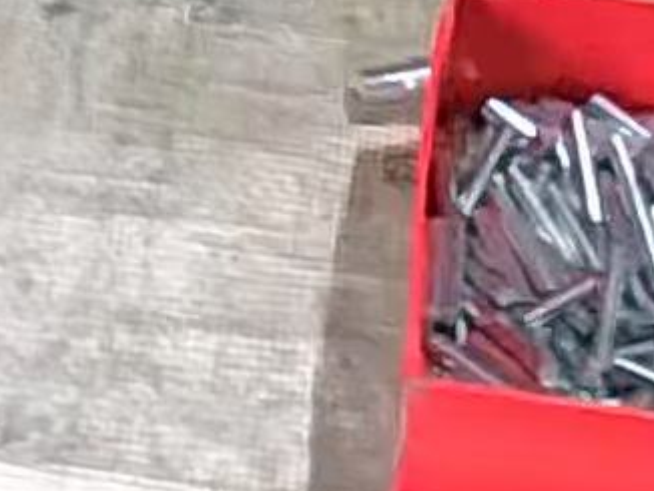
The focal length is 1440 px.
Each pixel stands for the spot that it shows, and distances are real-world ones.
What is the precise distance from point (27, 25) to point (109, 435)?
0.394 feet

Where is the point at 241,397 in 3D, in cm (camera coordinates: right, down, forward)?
(-1.9, 3.5, 32.7)

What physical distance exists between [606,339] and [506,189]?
0.144 ft

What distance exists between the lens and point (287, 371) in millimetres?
331

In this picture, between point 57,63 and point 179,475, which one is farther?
point 57,63

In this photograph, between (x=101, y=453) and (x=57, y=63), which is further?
(x=57, y=63)

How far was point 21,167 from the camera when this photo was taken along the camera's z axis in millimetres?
356

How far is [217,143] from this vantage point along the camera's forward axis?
0.36 metres

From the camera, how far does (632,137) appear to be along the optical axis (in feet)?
1.09

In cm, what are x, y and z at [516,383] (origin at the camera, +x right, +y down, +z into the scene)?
(4.0, 2.9, 30.1)

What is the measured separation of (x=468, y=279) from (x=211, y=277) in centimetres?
6.3

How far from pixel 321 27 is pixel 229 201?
62mm

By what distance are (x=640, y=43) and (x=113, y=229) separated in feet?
0.43

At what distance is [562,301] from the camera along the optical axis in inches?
12.31

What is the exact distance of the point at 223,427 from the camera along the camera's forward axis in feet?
1.06

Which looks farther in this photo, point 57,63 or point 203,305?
point 57,63

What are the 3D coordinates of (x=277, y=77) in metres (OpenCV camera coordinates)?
(-0.013, -0.044, 0.374)

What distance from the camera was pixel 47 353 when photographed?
0.33m

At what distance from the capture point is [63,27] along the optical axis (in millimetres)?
380

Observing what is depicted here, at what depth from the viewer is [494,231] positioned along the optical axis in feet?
1.06

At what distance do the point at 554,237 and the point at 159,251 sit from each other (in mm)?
94
